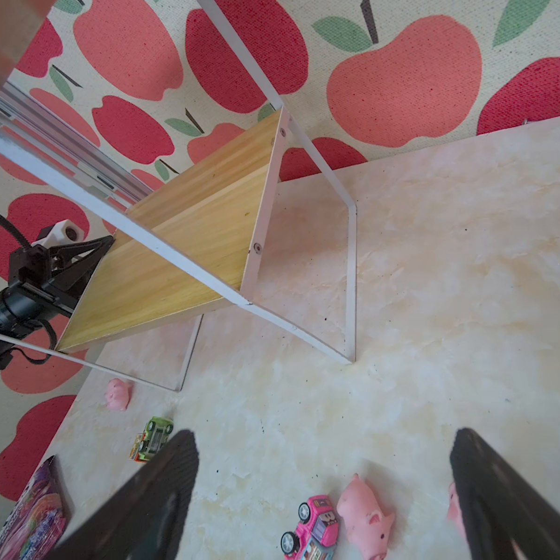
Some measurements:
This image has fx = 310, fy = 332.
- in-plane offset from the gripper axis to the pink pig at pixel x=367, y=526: 32 mm right and 163 mm down
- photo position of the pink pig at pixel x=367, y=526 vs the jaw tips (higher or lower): lower
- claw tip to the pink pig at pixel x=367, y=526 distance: 176 mm
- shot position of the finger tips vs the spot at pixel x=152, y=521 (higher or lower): higher
